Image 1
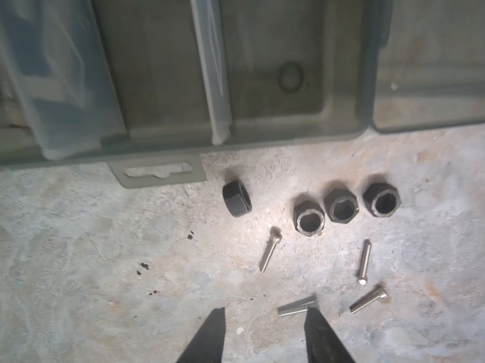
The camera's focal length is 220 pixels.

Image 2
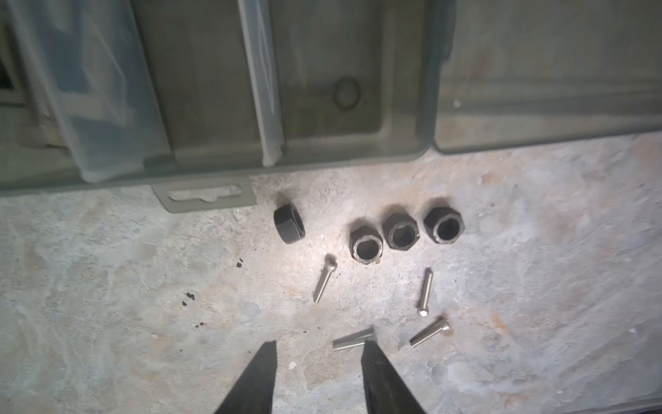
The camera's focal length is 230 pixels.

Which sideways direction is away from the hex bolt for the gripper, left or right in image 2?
left

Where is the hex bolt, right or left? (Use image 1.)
right

